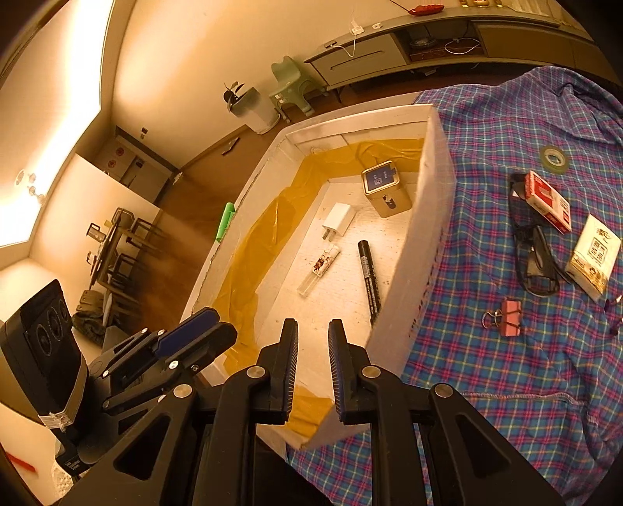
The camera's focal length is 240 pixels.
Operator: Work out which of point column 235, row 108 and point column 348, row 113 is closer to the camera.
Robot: point column 348, row 113
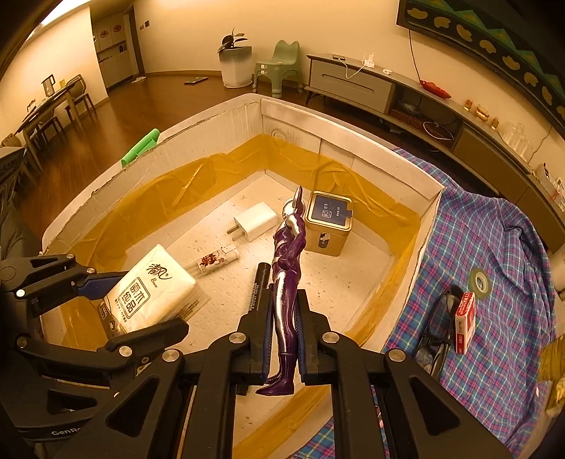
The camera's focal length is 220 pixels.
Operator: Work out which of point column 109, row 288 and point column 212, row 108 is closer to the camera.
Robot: point column 109, row 288
